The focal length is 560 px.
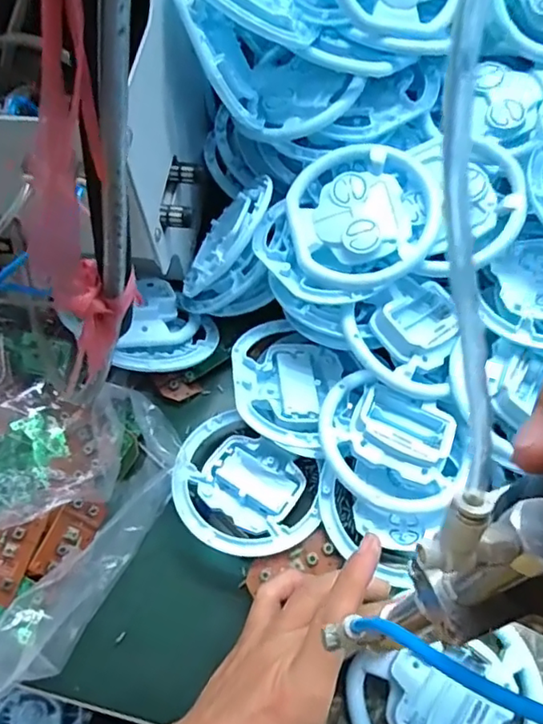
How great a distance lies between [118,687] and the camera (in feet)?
1.156

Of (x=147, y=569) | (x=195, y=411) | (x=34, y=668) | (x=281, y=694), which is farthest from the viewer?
(x=195, y=411)

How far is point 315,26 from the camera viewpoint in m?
0.391

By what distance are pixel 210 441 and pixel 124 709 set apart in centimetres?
17.5

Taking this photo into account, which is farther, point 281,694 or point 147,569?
point 147,569

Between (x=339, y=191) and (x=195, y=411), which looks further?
(x=195, y=411)

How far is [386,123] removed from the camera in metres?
0.396

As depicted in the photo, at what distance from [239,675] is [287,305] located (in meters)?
0.225

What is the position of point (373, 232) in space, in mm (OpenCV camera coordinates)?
(67, -85, 369)

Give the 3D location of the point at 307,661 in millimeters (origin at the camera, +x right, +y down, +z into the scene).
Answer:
(17, 144, 270)

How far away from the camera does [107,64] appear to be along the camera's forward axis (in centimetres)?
15.1

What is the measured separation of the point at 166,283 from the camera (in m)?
0.442

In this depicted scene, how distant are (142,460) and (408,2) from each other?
360mm

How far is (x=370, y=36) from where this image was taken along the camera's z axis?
373 millimetres

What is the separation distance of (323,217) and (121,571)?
269mm

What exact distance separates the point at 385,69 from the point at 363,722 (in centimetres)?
40.5

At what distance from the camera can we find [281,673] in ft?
0.885

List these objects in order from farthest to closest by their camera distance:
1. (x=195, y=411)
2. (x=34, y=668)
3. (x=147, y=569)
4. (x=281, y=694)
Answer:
(x=195, y=411)
(x=147, y=569)
(x=34, y=668)
(x=281, y=694)

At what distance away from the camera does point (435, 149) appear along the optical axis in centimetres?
39.2

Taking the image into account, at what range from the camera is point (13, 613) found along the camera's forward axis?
311 millimetres

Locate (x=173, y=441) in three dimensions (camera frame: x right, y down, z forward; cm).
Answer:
(-6.7, 5.4, 38.0)

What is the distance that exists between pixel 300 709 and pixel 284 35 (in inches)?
15.16
